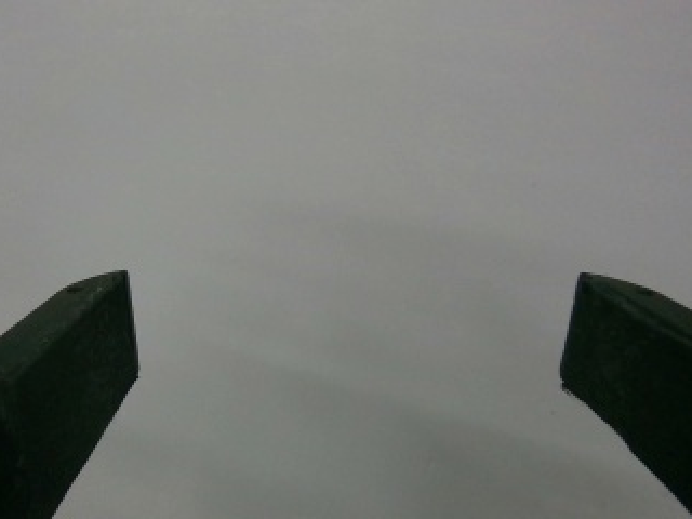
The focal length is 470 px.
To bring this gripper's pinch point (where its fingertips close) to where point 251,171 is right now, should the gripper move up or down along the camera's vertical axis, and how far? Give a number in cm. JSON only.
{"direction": "up", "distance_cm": 4.2}

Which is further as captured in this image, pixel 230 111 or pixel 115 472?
pixel 230 111

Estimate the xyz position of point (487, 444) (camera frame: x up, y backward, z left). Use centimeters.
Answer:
(-4.9, -12.7, -3.7)

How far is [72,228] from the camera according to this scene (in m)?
0.168

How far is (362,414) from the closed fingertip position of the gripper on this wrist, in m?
0.041

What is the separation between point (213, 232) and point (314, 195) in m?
0.042

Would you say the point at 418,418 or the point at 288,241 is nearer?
the point at 418,418

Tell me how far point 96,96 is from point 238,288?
0.145 meters

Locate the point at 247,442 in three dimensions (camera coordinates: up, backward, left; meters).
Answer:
(-0.049, -0.124, 0.027)

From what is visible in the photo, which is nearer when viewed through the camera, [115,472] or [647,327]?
[647,327]

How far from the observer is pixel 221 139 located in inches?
8.04

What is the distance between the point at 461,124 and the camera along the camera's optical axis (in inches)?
8.51

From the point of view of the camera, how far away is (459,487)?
0.395ft

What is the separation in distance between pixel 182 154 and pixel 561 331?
159 mm

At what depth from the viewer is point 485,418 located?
5.18 inches

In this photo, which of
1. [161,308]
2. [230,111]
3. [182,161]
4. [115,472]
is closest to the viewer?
[115,472]

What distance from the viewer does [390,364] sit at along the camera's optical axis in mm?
140

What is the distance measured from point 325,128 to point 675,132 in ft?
0.501

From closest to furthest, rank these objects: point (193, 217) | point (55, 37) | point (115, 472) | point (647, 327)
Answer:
point (647, 327) < point (115, 472) < point (193, 217) < point (55, 37)

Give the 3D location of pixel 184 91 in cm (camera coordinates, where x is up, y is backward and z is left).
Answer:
(8.3, -22.7, 8.0)

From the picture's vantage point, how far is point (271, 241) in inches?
6.61

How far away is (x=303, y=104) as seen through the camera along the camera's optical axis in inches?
8.76

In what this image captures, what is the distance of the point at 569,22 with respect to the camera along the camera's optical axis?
0.281 m

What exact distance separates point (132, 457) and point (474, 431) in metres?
0.091

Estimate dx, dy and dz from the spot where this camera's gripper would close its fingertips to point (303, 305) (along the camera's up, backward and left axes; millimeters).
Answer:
(-9, -39, 13)

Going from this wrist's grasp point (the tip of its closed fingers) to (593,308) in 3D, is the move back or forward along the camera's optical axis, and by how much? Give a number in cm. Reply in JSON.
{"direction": "back", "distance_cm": 2.7}

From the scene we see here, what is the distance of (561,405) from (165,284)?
126 millimetres
